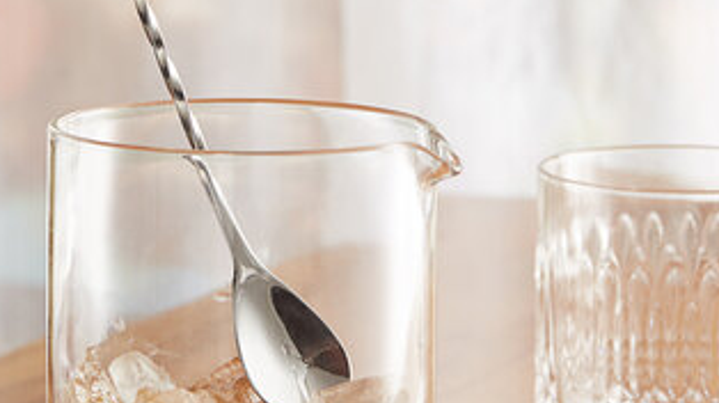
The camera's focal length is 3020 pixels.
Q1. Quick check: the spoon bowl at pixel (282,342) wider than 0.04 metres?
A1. no

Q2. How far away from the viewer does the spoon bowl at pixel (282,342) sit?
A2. Its depth is about 0.702 metres.

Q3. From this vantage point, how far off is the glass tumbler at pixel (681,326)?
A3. The camera is 0.755 metres from the glass tumbler at pixel (681,326).

